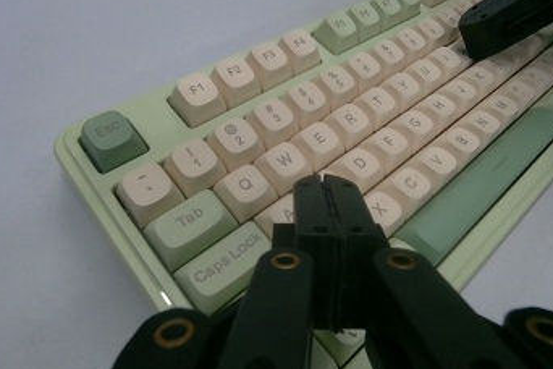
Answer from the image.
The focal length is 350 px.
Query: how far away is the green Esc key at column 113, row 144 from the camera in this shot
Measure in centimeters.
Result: 12.5 cm
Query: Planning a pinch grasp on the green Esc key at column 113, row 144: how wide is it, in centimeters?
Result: 1.9 cm
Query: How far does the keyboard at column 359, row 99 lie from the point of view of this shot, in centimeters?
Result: 16.1 cm
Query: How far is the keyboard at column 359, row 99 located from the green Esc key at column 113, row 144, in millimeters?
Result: 105 mm
